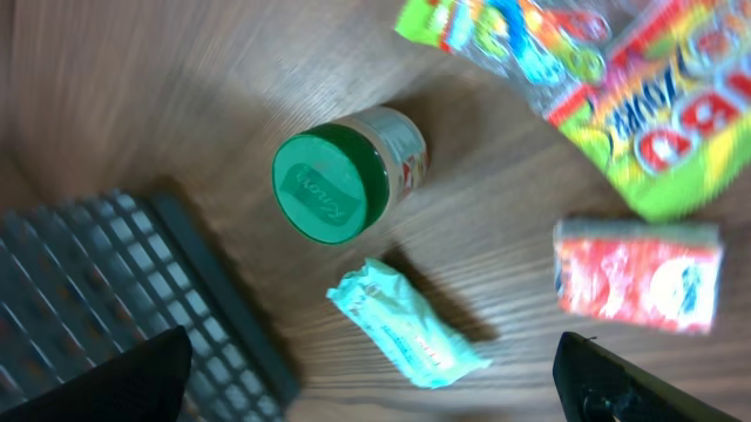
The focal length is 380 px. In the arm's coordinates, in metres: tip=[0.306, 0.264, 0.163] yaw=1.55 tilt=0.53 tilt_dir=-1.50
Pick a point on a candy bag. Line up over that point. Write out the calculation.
Candy bag: at (610, 106)
Spot straight below the gripper: (520, 153)
Offset right in the image ≈ 0.039 m
Offset up in the image ≈ 0.036 m
Image right, in the arm's axes = (cos(yaw), sin(yaw)) = (cos(1.55), sin(1.55)) = (0.021, 1.000)
Image up, in the arm's axes = (-sin(yaw), cos(yaw)) = (-1.000, 0.021)
Move = offset right × image right + offset up × image up = 0.039 × (0.021, 1.000) + 0.036 × (-1.000, 0.021) = (-0.035, 0.040) m
New position = tip + move = (0.306, 0.264) + (-0.035, 0.040) = (0.271, 0.304) m
Distance to move = √((-0.035)² + 0.040²) = 0.053 m
Lined up before moving (within 0.02 m)? 0.053 ≥ 0.02, so no
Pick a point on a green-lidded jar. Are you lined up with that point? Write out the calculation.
Green-lidded jar: at (335, 182)
Spot straight below the gripper: (520, 153)
Offset right in the image ≈ -0.078 m
Offset up in the image ≈ -0.006 m
Image right, in the arm's axes = (cos(yaw), sin(yaw)) = (cos(1.55), sin(1.55)) = (0.021, 1.000)
Image up, in the arm's axes = (-sin(yaw), cos(yaw)) = (-1.000, 0.021)
Move = offset right × image right + offset up × image up = -0.078 × (0.021, 1.000) + (-0.006) × (-1.000, 0.021) = (0.004, -0.078) m
New position = tip + move = (0.306, 0.264) + (0.004, -0.078) = (0.310, 0.186) m
Distance to move = √(0.004² + (-0.078)²) = 0.078 m
Lined up (within 0.02 m)? 0.078 ≥ 0.02, so no
